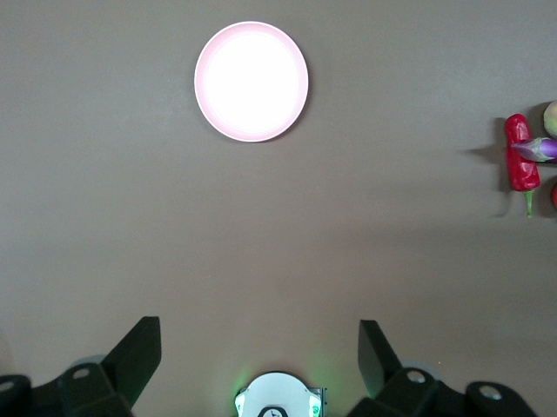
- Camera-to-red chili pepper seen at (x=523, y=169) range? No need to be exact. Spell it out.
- fifty-seven centimetres
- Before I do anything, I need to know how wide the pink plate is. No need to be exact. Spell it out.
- twenty centimetres
